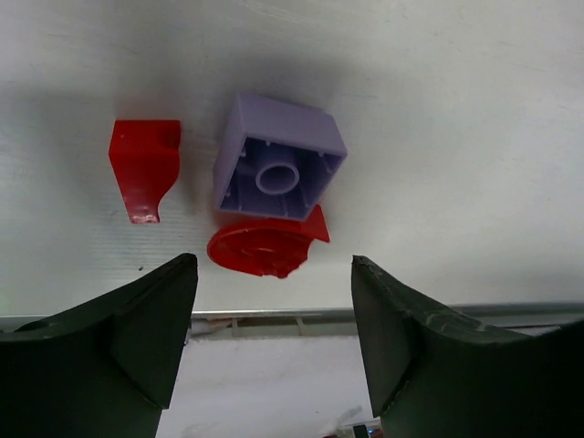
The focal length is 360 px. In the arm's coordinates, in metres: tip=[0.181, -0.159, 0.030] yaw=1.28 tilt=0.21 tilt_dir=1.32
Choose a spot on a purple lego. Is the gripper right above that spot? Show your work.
Purple lego: pixel (283, 151)
Where the gripper would land: (271, 259)
Error right in the image ≈ 0.005 m
Error up in the image ≈ 0.060 m
Image right, in the arm's axes = (cos(yaw), sin(yaw)) = (cos(1.28), sin(1.28)) = (0.287, 0.958)
Image up, in the arm's axes = (-sin(yaw), cos(yaw)) = (-0.958, 0.287)
Move = error right * image right + error up * image up = 0.005 * (0.287, 0.958) + 0.060 * (-0.958, 0.287) = (-0.056, 0.022) m
Target = tip + move = (0.181, -0.159) + (-0.056, 0.022) = (0.125, -0.137) m
Distance to move = sqrt((-0.056)^2 + 0.022^2) = 0.060 m
Lined up (within 0.02 m)? 0.060 >= 0.02, so no
